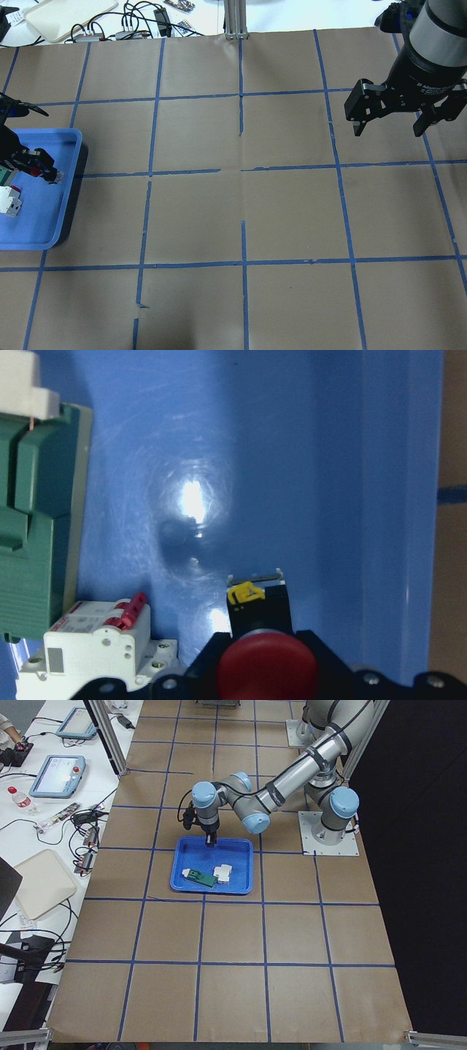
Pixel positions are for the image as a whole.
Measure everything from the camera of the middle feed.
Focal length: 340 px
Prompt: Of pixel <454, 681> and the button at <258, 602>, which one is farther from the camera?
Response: The button at <258, 602> sits farther back.

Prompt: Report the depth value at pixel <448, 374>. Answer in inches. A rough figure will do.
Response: About 7 inches.

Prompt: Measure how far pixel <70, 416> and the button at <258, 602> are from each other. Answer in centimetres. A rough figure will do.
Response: Straight line: 13 centimetres.

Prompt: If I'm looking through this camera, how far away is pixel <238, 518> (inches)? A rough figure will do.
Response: Roughly 8 inches.

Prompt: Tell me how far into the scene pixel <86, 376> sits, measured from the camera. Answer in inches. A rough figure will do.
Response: The camera is 7 inches from pixel <86, 376>.

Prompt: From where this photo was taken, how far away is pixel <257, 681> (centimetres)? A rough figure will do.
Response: Maybe 11 centimetres.

